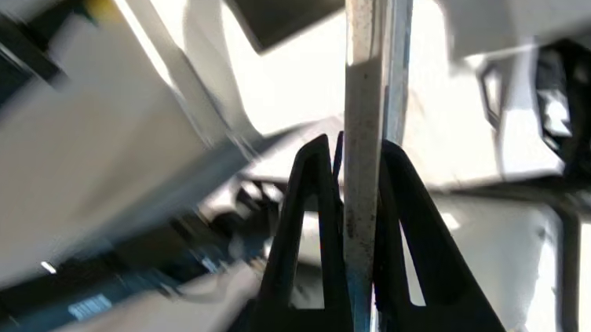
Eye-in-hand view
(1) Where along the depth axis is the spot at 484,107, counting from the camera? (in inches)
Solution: 50.5
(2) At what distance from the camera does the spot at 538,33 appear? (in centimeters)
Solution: 42.0
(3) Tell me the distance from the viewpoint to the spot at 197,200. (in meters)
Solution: 0.862
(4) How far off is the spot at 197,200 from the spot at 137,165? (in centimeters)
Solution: 11.5
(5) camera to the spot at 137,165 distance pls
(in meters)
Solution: 0.817
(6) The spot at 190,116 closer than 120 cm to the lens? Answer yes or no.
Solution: Yes
